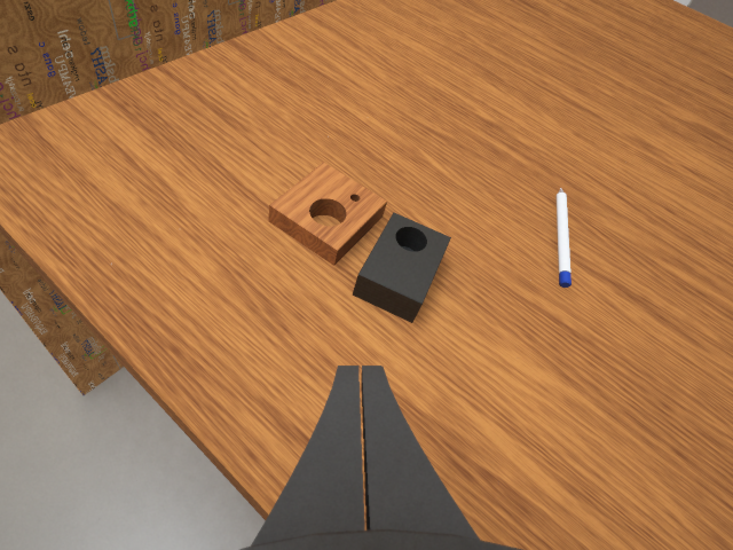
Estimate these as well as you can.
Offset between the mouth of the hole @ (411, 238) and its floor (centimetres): 2.1 cm
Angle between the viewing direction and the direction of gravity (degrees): 37°
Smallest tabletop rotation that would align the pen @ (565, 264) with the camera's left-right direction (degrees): 77°
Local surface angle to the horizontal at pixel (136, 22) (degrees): 90°
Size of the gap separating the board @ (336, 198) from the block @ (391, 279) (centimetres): 1.1 cm
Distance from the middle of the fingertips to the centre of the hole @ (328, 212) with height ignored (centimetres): 16.3 cm
